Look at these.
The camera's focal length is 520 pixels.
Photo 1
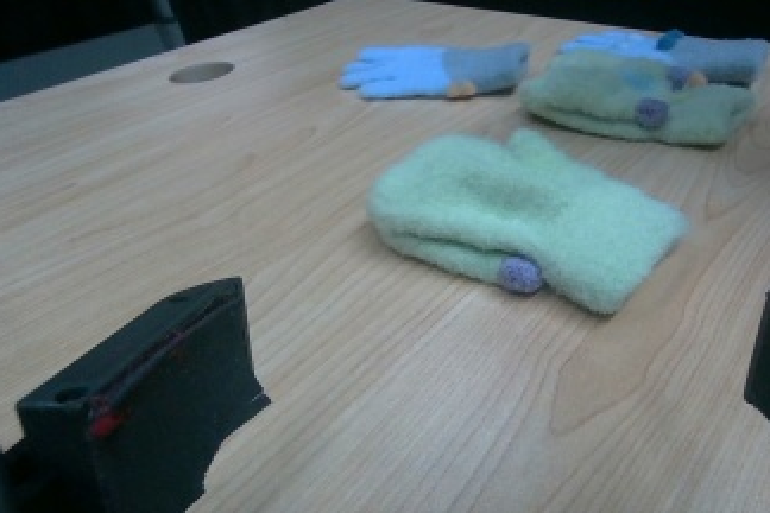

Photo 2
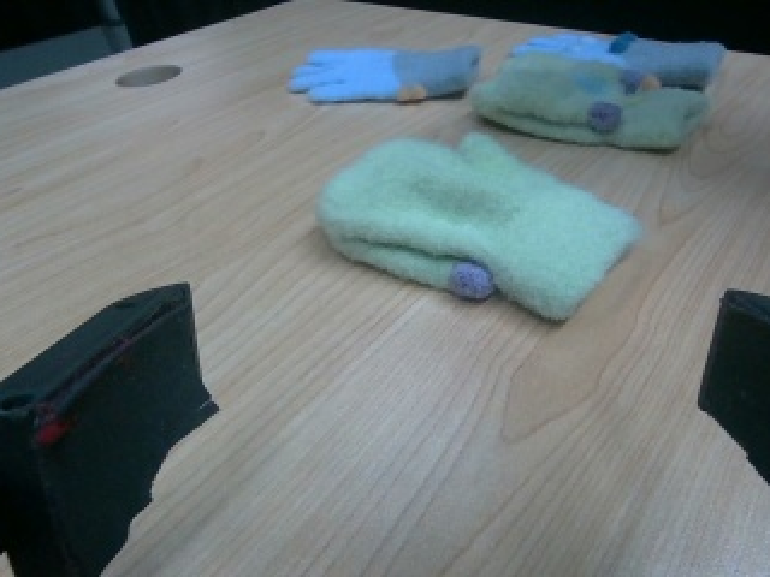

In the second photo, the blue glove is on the right.
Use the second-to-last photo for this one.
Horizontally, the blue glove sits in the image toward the right.
